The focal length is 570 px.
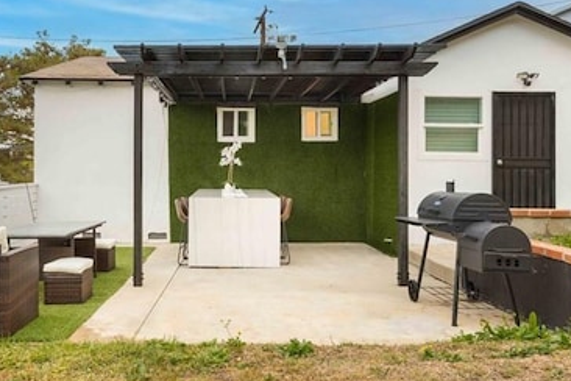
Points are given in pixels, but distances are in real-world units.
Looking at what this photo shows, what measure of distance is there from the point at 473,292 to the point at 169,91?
5408 millimetres

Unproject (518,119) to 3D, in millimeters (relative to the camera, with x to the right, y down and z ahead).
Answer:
(3297, -1009, 8177)

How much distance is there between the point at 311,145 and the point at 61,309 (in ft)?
19.4

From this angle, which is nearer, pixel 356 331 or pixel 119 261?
pixel 356 331

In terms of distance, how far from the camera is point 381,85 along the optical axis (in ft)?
29.0

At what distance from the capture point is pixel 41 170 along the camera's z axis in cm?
999

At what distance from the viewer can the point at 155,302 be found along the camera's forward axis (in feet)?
17.6

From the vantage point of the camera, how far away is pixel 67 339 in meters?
4.08

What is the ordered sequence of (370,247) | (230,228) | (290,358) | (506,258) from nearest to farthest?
(290,358) → (506,258) → (230,228) → (370,247)

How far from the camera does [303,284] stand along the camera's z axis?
6271 mm

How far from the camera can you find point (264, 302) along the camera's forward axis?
213 inches

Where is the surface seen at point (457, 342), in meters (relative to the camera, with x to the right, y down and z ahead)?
(1.19, 1.05, 4.05)

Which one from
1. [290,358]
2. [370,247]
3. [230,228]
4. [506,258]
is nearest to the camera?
[290,358]

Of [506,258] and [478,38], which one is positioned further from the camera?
[478,38]

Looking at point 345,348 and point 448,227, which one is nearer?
point 345,348

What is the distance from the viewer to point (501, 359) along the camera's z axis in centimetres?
351

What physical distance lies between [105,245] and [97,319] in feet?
7.78

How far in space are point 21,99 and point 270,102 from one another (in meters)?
15.0

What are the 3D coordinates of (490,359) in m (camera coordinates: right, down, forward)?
(1.23, 1.02, 3.52)

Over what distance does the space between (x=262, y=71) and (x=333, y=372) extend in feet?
12.1

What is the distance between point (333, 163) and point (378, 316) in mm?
5321

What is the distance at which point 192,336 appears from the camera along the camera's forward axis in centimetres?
425

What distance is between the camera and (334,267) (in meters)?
7.43
